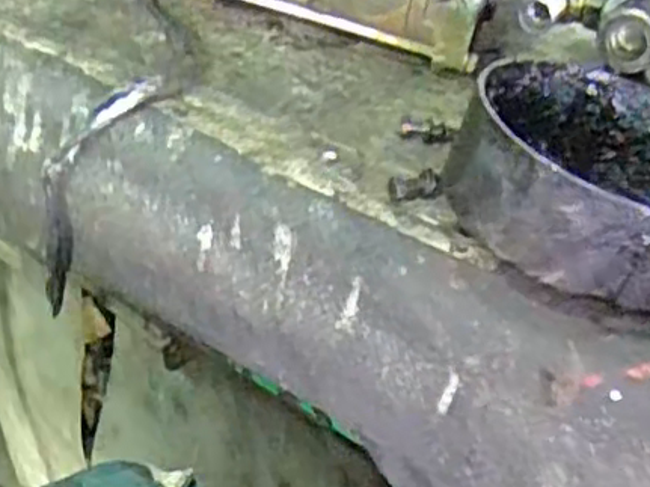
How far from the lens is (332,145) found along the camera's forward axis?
421mm

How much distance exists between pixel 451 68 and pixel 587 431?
21.5 cm

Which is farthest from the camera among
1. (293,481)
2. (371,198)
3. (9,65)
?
(293,481)

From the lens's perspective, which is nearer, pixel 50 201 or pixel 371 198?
pixel 371 198

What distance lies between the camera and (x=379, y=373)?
15.43 inches

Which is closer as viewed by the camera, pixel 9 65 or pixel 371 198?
pixel 371 198

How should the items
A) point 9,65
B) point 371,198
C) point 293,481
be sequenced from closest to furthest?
point 371,198 → point 9,65 → point 293,481

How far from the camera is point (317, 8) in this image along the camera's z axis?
1.587 feet

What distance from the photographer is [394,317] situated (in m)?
0.379

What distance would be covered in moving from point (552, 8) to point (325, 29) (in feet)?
0.436

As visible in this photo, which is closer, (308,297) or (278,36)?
(308,297)

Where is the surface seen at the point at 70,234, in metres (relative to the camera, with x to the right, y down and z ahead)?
(-0.135, -0.005, 0.473)

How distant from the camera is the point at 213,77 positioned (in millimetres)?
463

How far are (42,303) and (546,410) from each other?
38.3 cm

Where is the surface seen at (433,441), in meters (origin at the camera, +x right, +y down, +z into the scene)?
(0.046, 0.083, 0.384)

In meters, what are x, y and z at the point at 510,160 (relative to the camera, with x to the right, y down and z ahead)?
(0.065, -0.029, 0.324)

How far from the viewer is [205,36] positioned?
49.8cm

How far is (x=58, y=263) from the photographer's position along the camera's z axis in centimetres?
48.6

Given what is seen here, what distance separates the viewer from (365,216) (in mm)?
384

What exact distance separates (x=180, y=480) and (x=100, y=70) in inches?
8.19

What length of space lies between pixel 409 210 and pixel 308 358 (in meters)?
0.082

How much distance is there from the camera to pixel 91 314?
0.618 m

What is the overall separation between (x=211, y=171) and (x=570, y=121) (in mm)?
161
